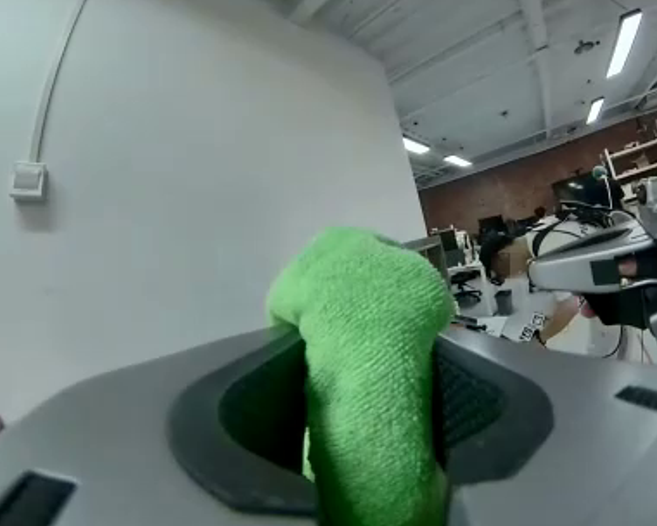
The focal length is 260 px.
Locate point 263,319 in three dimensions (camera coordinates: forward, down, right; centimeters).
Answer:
(87.6, 18.9, -21.3)

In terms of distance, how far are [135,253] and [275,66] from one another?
0.968m

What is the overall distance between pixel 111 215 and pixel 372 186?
1183 millimetres

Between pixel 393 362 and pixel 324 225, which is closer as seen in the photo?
pixel 393 362

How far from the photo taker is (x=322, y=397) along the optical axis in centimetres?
9.9

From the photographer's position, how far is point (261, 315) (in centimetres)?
87.4

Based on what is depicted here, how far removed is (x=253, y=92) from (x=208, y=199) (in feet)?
1.640

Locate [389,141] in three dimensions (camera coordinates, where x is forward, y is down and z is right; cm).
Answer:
(157.5, -80.9, 41.1)

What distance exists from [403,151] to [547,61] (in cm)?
181.7

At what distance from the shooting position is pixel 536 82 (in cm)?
205.3

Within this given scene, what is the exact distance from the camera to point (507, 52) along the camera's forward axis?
5.196ft

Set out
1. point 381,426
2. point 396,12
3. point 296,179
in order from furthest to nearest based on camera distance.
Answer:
point 396,12 > point 296,179 > point 381,426

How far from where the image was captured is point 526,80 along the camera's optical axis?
6.668ft

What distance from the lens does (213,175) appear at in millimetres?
781

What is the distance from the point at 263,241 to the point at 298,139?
482 mm

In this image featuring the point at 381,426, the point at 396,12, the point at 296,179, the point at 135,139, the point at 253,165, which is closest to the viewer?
the point at 381,426

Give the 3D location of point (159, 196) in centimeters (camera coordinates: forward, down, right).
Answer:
(66.8, -16.8, -48.6)

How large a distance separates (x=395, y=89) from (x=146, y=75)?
2.296 meters

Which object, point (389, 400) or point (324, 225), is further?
point (324, 225)

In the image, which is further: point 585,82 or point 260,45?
point 585,82

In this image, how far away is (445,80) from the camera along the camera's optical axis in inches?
79.97

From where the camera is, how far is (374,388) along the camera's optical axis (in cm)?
8.8

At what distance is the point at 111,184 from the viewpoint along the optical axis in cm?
57.6
